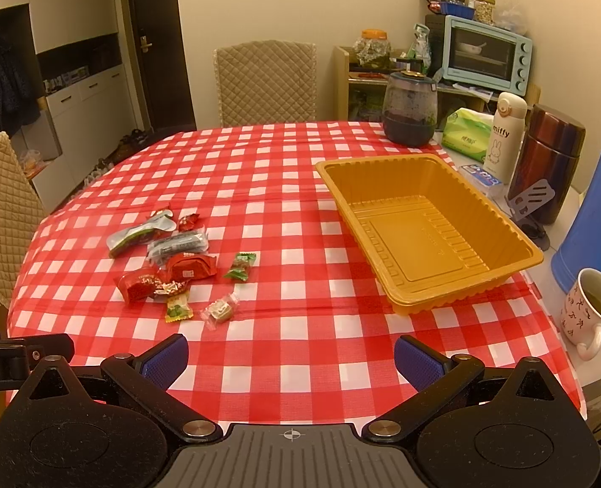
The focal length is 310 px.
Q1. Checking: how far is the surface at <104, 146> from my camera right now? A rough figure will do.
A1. Roughly 234 centimetres.

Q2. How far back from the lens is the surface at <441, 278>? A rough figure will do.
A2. It's about 36 centimetres away.

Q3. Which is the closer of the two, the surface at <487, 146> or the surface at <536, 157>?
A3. The surface at <536, 157>, I think.

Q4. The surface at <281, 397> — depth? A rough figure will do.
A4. About 26 centimetres.

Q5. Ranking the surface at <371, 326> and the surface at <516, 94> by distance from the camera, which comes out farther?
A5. The surface at <516, 94> is further.

